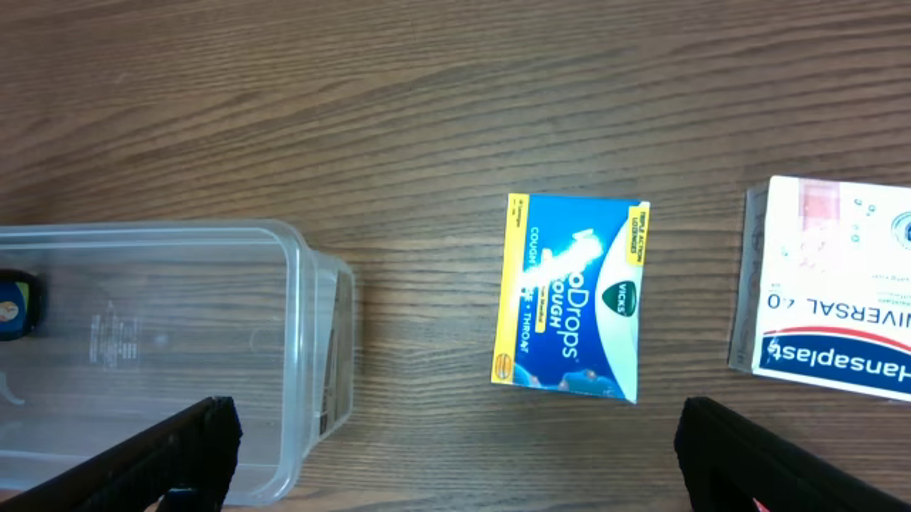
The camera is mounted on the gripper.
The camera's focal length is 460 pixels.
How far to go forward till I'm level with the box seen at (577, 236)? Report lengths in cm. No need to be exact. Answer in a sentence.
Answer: Ignoring sideways offset, the box seen at (577, 236) is ahead of the fingertips along the approach axis by 17 centimeters.
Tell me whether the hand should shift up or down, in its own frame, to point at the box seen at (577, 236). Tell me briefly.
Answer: You'd move down.
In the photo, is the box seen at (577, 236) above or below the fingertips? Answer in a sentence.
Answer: The box seen at (577, 236) appears above the fingertips in the photo.
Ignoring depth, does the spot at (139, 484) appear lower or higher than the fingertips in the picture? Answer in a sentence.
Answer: The spot at (139, 484) is lower in the picture.
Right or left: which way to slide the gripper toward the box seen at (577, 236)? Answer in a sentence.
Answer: From the hand's current position, the box seen at (577, 236) is to the right.
